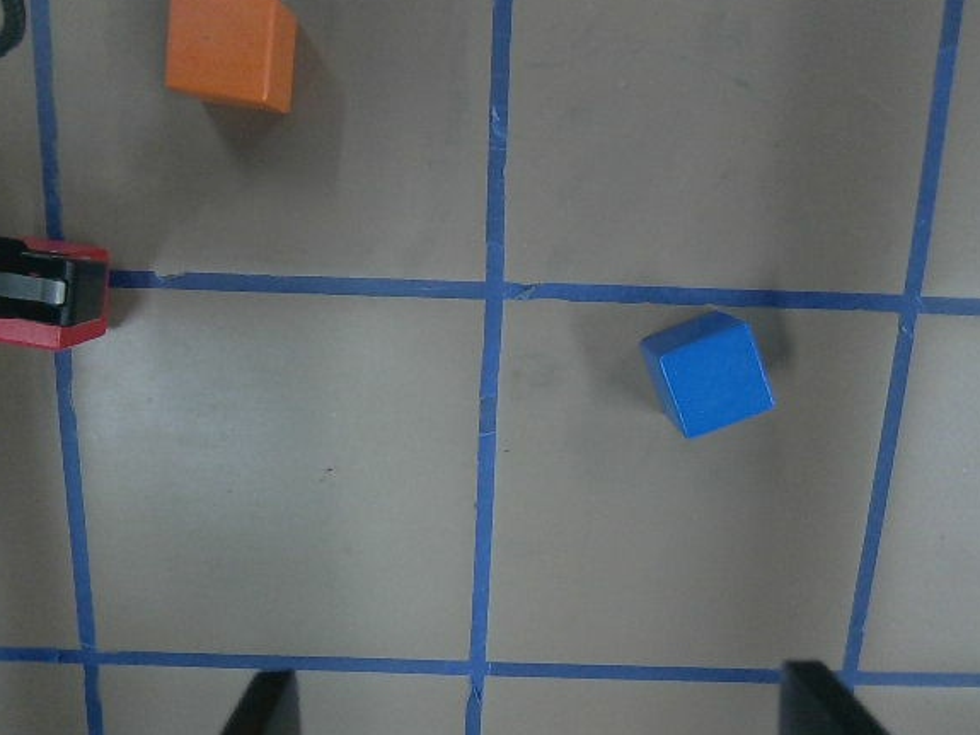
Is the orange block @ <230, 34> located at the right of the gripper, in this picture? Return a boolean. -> false
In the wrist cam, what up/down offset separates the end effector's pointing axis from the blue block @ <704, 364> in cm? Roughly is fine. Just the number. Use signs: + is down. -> -5
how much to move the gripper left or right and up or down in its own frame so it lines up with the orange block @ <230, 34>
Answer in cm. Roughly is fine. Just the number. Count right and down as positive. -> -13, -20
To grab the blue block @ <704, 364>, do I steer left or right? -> right
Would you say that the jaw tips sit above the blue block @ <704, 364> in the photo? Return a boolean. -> false
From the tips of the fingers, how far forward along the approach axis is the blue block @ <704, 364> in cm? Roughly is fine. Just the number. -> 25
